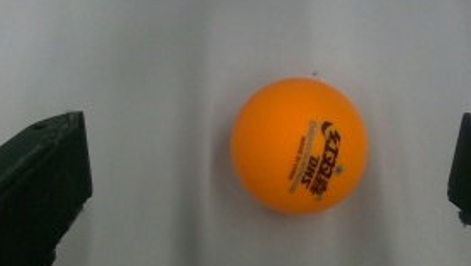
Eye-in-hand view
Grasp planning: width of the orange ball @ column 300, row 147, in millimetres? That'd be about 37 millimetres.
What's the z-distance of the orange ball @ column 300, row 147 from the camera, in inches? Maybe 3.7 inches.
